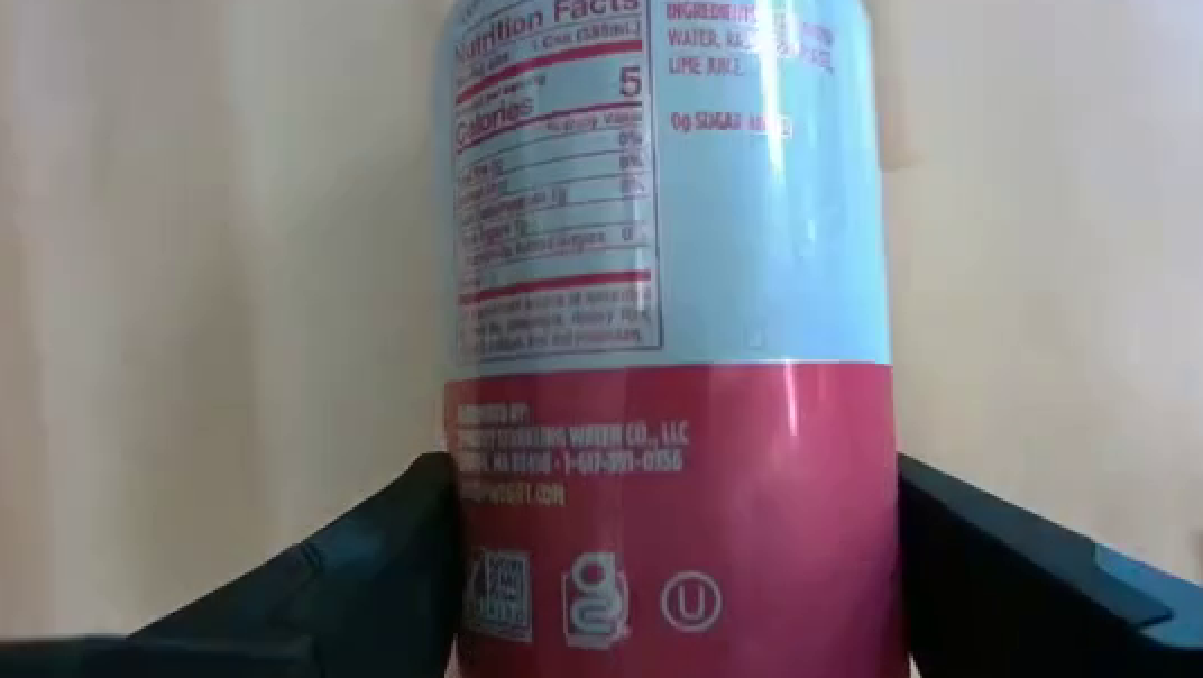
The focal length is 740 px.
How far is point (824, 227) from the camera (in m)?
0.084
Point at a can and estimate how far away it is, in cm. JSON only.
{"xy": [672, 385], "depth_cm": 7.8}
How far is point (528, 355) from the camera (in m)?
0.082
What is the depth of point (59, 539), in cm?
14.0
